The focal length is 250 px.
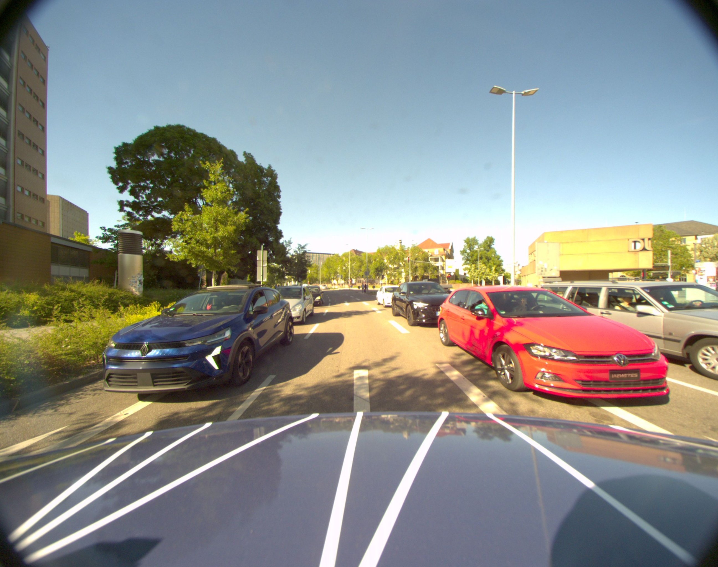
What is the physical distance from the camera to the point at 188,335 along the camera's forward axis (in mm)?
3589

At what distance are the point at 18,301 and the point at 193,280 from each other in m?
32.9

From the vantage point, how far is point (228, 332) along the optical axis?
151 inches

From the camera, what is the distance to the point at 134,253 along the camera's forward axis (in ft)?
43.2

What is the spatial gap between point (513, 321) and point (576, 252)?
32.9 meters

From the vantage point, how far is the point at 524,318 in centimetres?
485

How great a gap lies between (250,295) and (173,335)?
1792 mm

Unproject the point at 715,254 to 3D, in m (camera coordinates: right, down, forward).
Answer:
(98.96, -8.79, 70.33)

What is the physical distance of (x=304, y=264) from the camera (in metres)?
32.8

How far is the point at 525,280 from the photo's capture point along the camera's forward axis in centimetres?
4646

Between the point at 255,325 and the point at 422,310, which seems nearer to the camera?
the point at 255,325

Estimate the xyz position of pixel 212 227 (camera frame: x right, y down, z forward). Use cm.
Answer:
(-578, -229, 986)

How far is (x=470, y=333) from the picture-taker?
14.7 feet

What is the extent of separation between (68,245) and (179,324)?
25.3 m

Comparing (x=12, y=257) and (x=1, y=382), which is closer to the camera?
(x=1, y=382)

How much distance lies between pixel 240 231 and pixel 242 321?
6.60 meters

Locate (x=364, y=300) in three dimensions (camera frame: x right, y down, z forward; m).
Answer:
(0.38, 1.42, 25.38)

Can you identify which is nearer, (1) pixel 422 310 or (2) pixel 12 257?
(1) pixel 422 310

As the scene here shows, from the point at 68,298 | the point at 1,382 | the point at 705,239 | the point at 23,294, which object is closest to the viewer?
the point at 1,382

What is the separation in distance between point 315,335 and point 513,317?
5921 mm

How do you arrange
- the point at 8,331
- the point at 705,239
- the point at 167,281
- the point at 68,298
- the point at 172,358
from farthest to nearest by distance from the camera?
the point at 705,239 > the point at 167,281 > the point at 68,298 > the point at 8,331 > the point at 172,358

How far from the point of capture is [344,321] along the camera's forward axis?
454 inches

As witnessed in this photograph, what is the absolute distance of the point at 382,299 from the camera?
1710 centimetres
